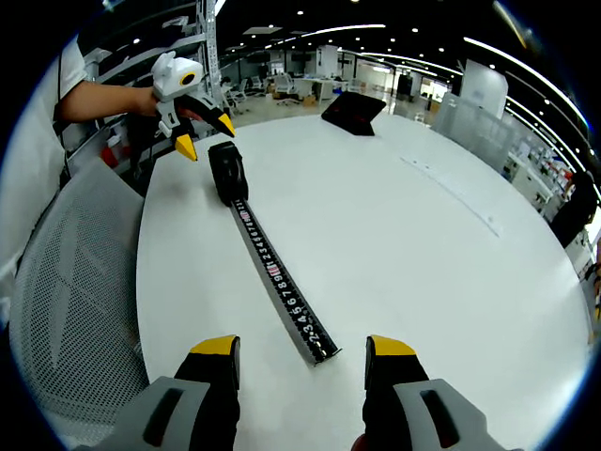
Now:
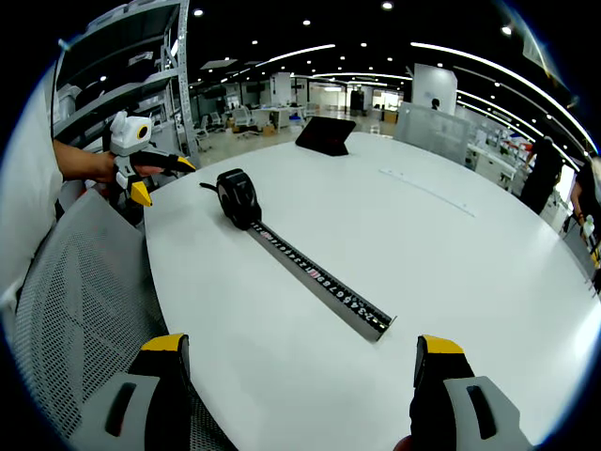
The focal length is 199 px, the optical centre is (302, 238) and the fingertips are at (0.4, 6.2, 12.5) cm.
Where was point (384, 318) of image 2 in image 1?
[329, 345]
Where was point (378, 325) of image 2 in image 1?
[321, 350]
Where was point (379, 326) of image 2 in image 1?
[321, 352]
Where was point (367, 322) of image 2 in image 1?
[308, 344]
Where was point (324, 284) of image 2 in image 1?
[279, 285]
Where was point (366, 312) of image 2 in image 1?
[312, 331]
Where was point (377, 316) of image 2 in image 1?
[323, 339]
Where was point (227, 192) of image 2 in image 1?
[214, 165]
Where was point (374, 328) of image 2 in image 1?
[313, 353]
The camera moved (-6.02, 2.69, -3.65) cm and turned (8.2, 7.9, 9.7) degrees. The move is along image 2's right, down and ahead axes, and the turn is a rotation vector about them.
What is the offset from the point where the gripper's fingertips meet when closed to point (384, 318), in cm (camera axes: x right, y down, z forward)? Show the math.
Match in image 1: (329, 345)
Lens distortion: too large to triangulate
Estimated depth ≈ 17.2 cm
Right of the camera ≈ 7.9 cm
Down from the camera ≈ 7.9 cm
From the fingertips = (right, down, depth) − fingertips = (7.9, 7.9, 17.2) − (0.4, 6.2, 12.5) = (7.5, 1.7, 4.7) cm
Between the fingers? no
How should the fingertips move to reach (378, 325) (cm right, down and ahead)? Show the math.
Match in image 1: (321, 350)
Lens distortion: too large to triangulate
Estimated depth ≈ 16.7 cm
Right of the camera ≈ 7.2 cm
Down from the camera ≈ 8.3 cm
From the fingertips = (right, down, depth) − fingertips = (7.2, 8.3, 16.7) − (0.4, 6.2, 12.5) = (6.8, 2.1, 4.2) cm
Between the fingers? no
